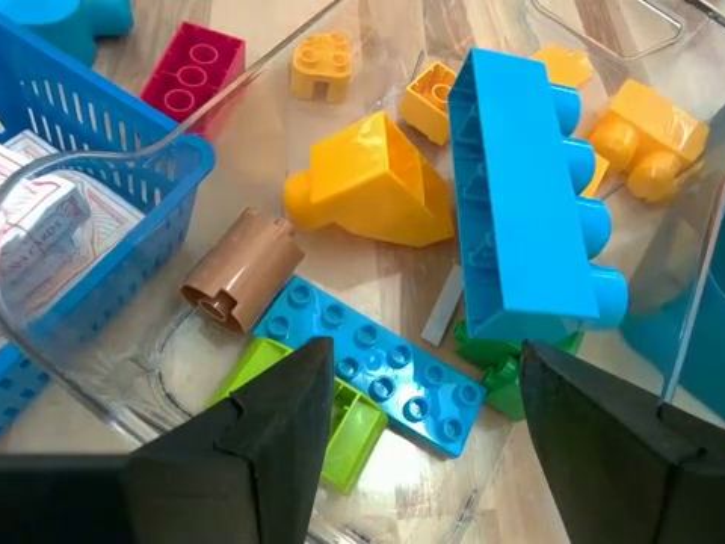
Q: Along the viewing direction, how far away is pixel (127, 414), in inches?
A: approximately 7.3 in
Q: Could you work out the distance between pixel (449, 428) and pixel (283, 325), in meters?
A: approximately 0.080 m
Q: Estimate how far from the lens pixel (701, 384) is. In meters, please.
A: approximately 0.230 m
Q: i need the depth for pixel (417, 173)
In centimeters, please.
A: approximately 21.6 cm
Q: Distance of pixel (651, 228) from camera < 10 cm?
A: no
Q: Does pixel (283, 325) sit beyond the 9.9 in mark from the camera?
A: no
